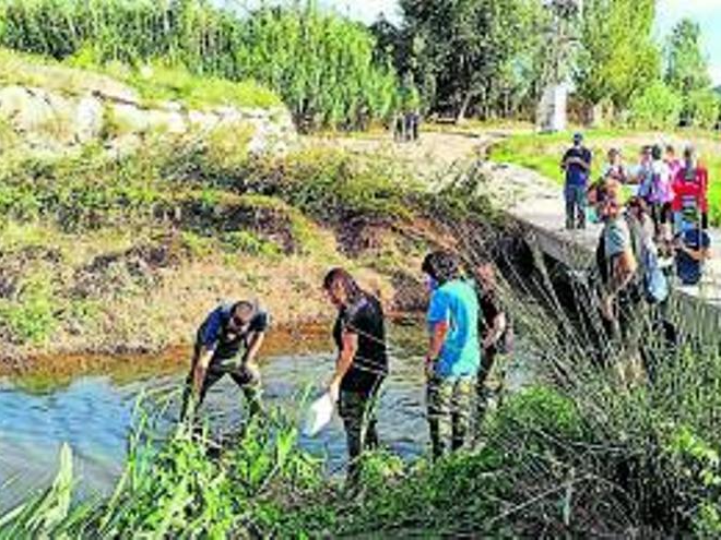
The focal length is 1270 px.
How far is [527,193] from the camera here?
81.9 ft

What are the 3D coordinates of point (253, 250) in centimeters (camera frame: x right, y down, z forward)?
(-163, -30, 1942)

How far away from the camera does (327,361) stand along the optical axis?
50.9ft

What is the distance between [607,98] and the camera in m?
48.3

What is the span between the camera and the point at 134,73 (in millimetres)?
29202

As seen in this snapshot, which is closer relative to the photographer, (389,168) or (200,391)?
(200,391)

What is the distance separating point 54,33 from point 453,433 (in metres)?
32.8

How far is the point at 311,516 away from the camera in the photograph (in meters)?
6.33

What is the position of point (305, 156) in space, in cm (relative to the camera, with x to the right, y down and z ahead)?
(-97, -200, 2233)

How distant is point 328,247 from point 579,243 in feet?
19.5

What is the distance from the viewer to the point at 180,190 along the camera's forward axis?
21317mm

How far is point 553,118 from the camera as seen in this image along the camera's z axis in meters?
41.2

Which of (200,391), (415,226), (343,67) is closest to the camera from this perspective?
(415,226)

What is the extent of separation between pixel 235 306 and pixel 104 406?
4.65m

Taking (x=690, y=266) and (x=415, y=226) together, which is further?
(x=690, y=266)

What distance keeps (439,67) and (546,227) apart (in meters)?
30.0

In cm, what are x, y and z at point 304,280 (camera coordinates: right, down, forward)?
(-84, 16, 1890)

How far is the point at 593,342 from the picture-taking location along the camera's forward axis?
599cm

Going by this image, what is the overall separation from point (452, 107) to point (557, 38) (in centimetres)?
636

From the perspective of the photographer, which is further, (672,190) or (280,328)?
(280,328)

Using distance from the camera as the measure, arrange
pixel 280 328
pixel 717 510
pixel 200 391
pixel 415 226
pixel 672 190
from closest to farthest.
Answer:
pixel 717 510 < pixel 415 226 < pixel 200 391 < pixel 672 190 < pixel 280 328

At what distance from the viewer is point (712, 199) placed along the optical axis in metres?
24.4

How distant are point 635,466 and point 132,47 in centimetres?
3324
